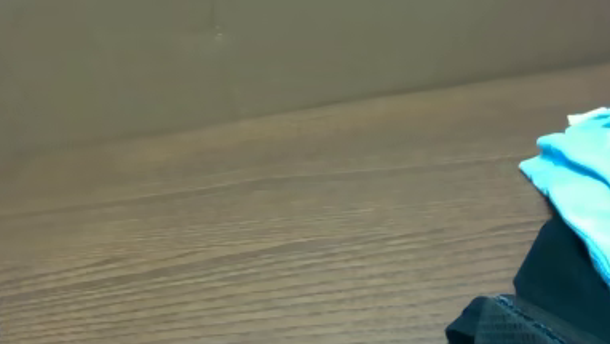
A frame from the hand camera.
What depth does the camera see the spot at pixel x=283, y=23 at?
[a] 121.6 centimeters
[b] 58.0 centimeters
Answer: b
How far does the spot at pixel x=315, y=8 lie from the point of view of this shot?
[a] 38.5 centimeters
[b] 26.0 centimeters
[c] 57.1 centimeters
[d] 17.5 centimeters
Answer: c
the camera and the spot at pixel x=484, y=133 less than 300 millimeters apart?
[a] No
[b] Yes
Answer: a
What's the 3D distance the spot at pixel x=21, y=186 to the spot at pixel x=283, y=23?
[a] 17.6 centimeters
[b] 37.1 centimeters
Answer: b
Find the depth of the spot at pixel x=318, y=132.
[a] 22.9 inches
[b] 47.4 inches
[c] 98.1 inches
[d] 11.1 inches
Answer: a
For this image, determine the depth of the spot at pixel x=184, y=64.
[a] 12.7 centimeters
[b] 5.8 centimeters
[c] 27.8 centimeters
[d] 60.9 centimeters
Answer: d
